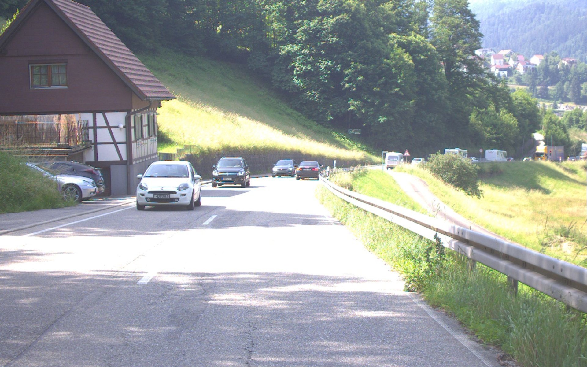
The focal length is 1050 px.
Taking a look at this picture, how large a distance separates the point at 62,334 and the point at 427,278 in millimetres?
4696

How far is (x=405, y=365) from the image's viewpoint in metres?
8.01

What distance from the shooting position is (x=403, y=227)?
1619cm

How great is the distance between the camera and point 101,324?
9.85 meters

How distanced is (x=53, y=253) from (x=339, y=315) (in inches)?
309

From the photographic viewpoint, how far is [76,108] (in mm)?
43372

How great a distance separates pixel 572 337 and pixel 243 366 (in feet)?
7.96

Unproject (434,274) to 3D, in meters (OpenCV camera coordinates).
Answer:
(1.68, 1.10, 12.26)

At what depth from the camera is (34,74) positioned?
142 ft

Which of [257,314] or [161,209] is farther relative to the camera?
[161,209]

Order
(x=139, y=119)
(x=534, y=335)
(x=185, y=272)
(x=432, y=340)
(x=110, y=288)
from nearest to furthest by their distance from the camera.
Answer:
(x=534, y=335), (x=432, y=340), (x=110, y=288), (x=185, y=272), (x=139, y=119)

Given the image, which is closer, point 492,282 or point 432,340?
point 432,340

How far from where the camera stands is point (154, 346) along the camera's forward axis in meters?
8.76

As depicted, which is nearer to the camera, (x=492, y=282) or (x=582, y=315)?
(x=582, y=315)

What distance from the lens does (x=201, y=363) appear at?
803 centimetres

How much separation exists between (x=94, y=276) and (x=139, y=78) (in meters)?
29.4

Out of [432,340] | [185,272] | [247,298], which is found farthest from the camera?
[185,272]

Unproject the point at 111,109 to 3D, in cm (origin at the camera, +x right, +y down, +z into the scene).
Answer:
(-747, -291, 4338)

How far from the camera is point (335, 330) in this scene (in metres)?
9.61

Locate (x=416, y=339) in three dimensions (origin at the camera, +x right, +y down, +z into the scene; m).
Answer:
(1.10, 1.39, 9.17)

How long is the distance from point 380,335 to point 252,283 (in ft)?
13.1

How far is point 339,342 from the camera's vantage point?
8965mm

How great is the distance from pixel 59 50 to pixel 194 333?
35.4m
